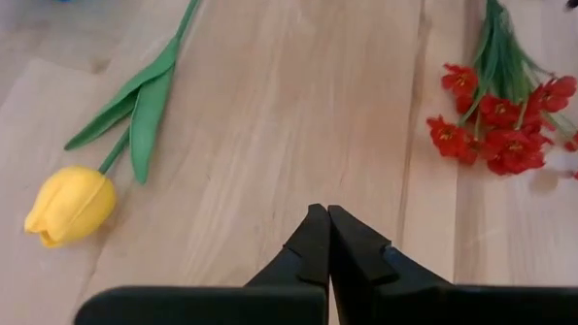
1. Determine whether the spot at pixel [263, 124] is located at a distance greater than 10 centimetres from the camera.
yes
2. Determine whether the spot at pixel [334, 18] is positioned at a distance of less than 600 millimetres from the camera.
yes
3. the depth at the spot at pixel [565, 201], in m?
approx. 0.265 metres
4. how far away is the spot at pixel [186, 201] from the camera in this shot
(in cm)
approx. 21.1 centimetres
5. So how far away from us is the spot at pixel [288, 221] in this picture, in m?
approx. 0.218 metres
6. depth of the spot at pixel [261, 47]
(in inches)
approx. 10.3 inches
